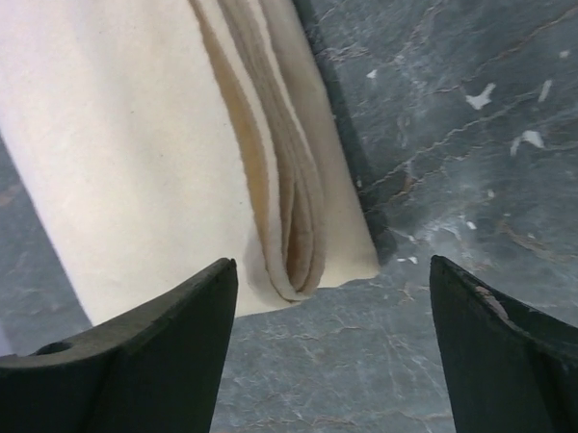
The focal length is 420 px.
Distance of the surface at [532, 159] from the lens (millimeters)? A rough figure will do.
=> around 147 mm
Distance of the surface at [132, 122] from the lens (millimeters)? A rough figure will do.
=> around 193 mm
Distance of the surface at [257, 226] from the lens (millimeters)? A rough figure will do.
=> around 168 mm
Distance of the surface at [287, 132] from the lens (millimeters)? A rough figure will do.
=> around 169 mm
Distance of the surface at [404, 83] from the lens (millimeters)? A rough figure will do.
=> around 167 mm
